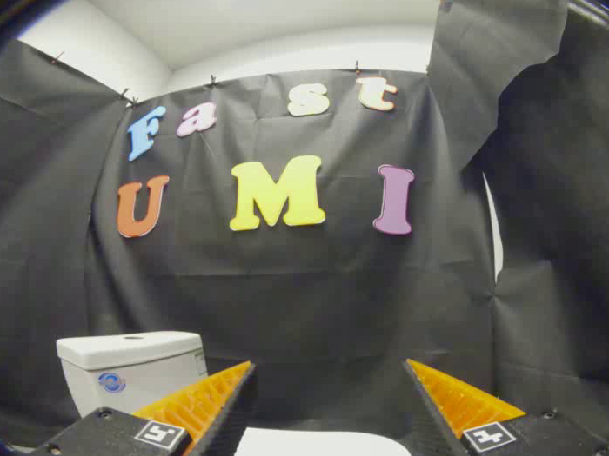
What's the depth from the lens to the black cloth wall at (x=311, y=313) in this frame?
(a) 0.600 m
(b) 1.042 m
(b) 1.042 m

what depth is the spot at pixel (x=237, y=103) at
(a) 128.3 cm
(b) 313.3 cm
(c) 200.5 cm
(a) 128.3 cm

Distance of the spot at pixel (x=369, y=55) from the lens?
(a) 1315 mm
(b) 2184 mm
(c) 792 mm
(a) 1315 mm

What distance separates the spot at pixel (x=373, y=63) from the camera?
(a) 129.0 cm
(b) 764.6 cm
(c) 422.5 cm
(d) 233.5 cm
(a) 129.0 cm

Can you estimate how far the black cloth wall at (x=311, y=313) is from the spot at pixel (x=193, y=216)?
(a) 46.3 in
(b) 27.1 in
(b) 27.1 in

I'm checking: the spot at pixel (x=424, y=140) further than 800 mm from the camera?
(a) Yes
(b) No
(a) Yes

